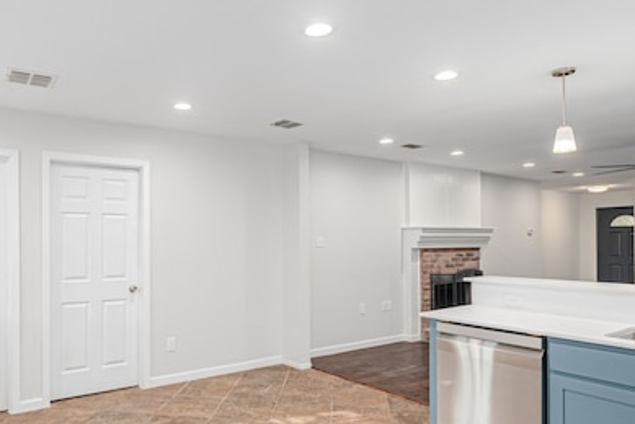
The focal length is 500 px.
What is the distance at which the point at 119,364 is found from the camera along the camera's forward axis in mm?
4116

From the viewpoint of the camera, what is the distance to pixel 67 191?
3.91 metres

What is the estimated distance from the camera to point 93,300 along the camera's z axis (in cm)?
399

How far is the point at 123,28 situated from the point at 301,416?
9.43ft

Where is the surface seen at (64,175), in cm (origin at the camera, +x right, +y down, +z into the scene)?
(-209, -31, 389)

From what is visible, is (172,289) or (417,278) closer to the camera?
(172,289)

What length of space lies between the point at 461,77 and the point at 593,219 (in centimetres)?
843

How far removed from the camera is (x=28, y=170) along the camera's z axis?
3.63 m

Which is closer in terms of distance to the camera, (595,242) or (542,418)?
(542,418)

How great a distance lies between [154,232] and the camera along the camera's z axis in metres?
4.34

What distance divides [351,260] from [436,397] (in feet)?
10.0

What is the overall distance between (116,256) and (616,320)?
3605 mm

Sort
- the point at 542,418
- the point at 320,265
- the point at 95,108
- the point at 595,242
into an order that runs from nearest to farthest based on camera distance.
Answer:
the point at 542,418 → the point at 95,108 → the point at 320,265 → the point at 595,242

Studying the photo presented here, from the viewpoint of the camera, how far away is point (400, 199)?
6780mm

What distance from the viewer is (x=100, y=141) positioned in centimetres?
406

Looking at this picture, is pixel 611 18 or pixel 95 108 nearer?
pixel 611 18

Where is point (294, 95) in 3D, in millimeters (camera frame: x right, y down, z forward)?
(-183, -817, 3636)

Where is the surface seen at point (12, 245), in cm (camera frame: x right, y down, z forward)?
(-233, 25, 349)

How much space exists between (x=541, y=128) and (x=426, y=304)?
2.72 m

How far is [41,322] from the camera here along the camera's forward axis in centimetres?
359

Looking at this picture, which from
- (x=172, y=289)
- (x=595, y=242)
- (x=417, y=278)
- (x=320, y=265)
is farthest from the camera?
(x=595, y=242)

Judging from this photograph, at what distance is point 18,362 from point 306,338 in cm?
270

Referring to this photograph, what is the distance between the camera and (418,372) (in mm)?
5076
